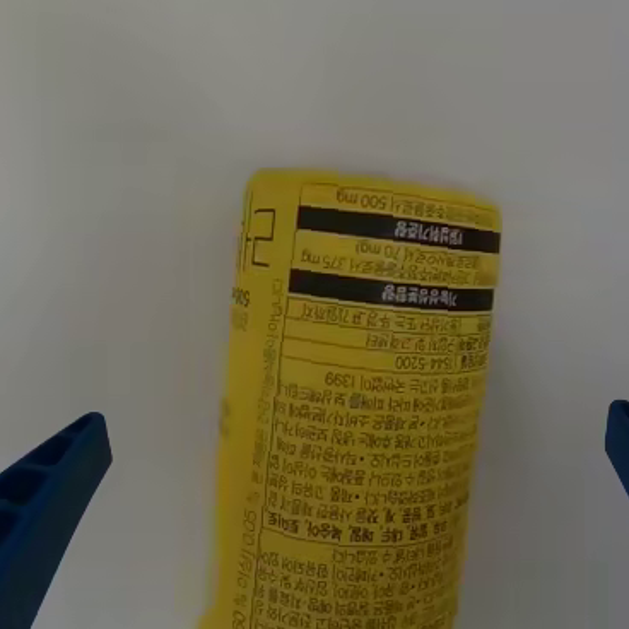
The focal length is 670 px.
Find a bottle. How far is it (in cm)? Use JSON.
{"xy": [359, 489], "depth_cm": 13.7}
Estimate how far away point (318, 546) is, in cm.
13.7
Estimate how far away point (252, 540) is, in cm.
14.2
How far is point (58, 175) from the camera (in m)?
0.200
